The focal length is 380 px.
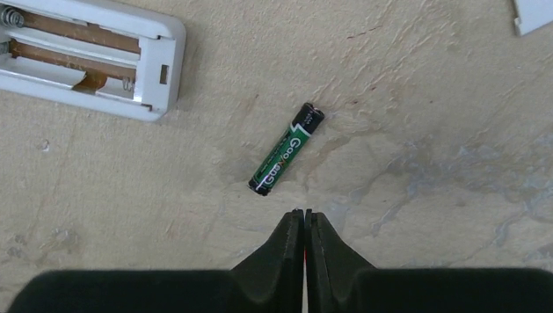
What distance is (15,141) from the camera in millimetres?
165

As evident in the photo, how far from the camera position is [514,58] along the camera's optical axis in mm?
145

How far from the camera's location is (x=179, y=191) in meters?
0.173

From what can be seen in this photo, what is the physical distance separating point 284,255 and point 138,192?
10.0 centimetres

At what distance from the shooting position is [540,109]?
154 mm

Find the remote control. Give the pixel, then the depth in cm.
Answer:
[54, 53], 14.0 cm

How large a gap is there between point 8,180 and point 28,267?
47 mm

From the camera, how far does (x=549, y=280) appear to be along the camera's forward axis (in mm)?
32

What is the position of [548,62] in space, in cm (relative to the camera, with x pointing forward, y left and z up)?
(14.5, -11.2, 3.8)

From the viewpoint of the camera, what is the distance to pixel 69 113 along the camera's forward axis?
159 millimetres

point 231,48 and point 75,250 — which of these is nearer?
point 231,48

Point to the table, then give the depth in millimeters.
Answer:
(458, 105), 154 millimeters

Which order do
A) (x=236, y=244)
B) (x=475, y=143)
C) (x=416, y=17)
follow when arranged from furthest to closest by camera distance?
(x=236, y=244) > (x=475, y=143) > (x=416, y=17)

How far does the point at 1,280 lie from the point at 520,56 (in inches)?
10.08

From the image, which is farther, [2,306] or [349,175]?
[2,306]

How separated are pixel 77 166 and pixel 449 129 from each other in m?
0.160

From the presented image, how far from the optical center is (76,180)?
172 millimetres

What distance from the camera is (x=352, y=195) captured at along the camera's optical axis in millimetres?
173

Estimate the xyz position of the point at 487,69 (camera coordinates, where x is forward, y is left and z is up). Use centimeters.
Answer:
(14.7, -8.6, 3.6)
